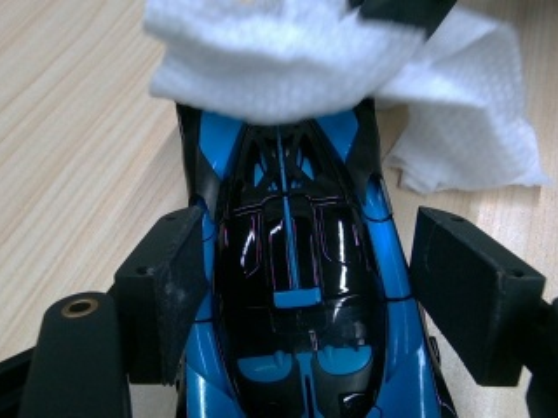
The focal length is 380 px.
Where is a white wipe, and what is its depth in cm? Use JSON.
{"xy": [274, 61], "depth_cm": 9.9}
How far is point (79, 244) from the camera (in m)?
0.14
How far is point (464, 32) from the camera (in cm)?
10.5
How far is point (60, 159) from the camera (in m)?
0.17
